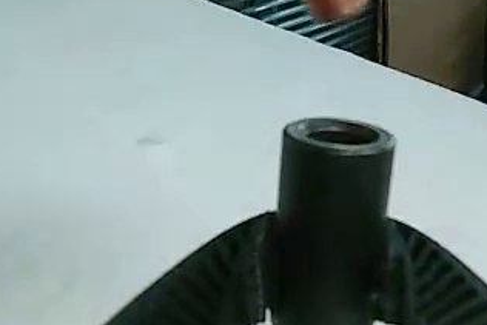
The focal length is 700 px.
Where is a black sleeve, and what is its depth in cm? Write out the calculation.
Pixel: (335, 224)
Opposite edges: (266, 231), (388, 237)
Apparent size = sqrt((388 - 266)^2 + (237 - 231)^2) = 122 px
Real size: about 2.2 cm
Distance = focal length * real size / apparent size = 700 * 2.2 / 122 = 12.6 cm
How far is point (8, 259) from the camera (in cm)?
31.3
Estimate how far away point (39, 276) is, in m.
0.305
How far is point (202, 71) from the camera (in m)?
0.498
